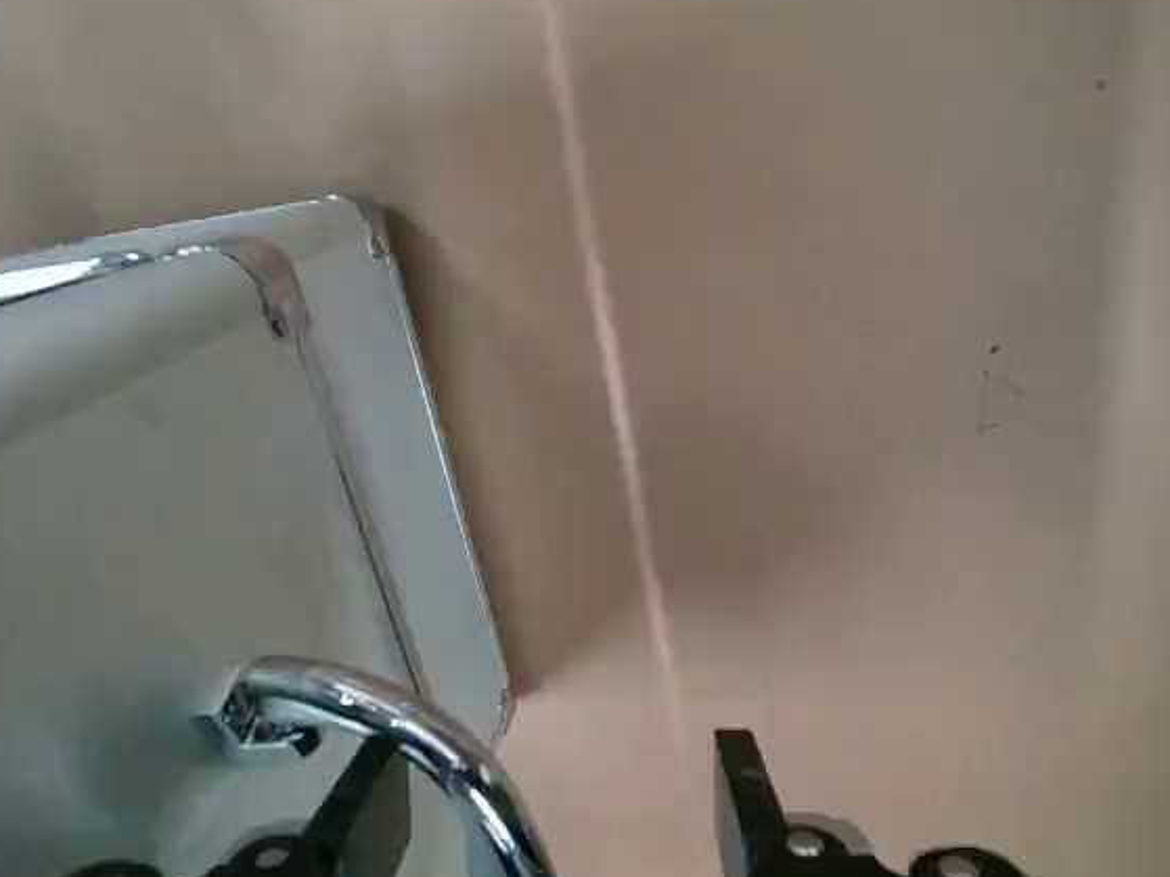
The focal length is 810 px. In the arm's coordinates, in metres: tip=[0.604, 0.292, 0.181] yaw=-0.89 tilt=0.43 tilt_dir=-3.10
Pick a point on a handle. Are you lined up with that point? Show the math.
Handle: at (409, 744)
Where the gripper would land: (708, 420)
Offset right in the picture ~ -0.023 m
Offset up in the picture ~ 0.013 m, ignoring height (the point only appears below the landing spot because of the viewpoint)
Picture right, in the arm's axes = (cos(yaw), sin(yaw)) = (cos(-0.89), sin(-0.89)) = (0.629, -0.777)
Picture up, in the arm's axes = (-sin(yaw), cos(yaw)) = (0.777, 0.629)
Move = offset right * picture right + offset up * picture up = -0.023 * (0.629, -0.777) + 0.013 * (0.777, 0.629) = (-0.004, 0.026) m
New position = tip + move = (0.604, 0.292) + (-0.004, 0.026) = (0.600, 0.318) m
Distance to move = sqrt((-0.004)**2 + 0.026**2) = 0.026 m
Lined up (within 0.02 m)? 0.026 >= 0.02, so no
